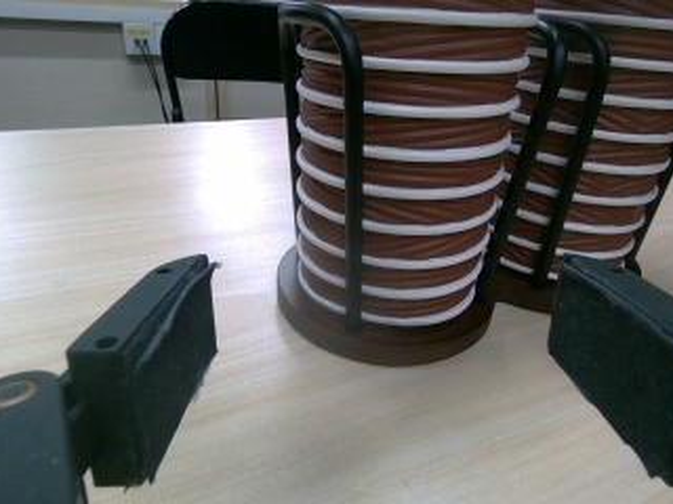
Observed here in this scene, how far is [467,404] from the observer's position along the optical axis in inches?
6.84

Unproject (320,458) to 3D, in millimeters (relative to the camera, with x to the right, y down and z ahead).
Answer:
(-5, 68, 149)

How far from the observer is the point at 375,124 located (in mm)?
153

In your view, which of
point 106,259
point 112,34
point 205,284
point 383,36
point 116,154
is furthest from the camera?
point 112,34

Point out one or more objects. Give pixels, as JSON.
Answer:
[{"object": "wire holder", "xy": [350, 156]}]

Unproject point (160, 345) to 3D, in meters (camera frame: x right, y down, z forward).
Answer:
(-0.028, 0.015, 0.072)

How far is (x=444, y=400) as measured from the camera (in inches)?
6.90

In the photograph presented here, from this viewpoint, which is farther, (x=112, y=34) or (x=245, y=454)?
(x=112, y=34)

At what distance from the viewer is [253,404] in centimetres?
16.7

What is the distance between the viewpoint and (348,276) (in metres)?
0.178

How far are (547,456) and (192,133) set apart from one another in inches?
16.60

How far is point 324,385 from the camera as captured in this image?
0.178 m

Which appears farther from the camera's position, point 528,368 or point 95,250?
point 95,250

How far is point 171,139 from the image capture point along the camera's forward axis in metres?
0.438

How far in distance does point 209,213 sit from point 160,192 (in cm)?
5.1

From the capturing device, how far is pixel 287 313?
0.688 ft

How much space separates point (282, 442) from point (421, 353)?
0.067 m

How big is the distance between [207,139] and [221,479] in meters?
0.367
